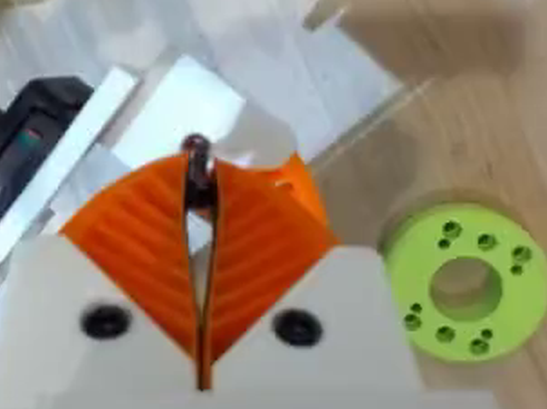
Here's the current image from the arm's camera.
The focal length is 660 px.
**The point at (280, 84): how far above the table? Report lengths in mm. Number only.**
0

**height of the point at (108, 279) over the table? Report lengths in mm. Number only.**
292

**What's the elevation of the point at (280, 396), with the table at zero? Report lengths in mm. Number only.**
312

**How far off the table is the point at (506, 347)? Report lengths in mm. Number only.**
18

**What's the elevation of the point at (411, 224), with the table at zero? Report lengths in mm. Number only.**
15

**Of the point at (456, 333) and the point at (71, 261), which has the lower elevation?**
point at (456, 333)

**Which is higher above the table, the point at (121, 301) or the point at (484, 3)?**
point at (121, 301)

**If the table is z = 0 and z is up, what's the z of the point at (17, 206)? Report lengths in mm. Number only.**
199

